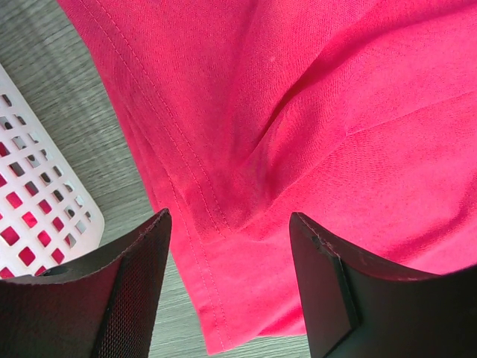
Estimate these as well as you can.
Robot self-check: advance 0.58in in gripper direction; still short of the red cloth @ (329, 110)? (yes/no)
yes

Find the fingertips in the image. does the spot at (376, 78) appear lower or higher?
higher

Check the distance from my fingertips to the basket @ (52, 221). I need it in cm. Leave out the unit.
8.7

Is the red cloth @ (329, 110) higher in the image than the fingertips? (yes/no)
yes

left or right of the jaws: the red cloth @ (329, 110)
right

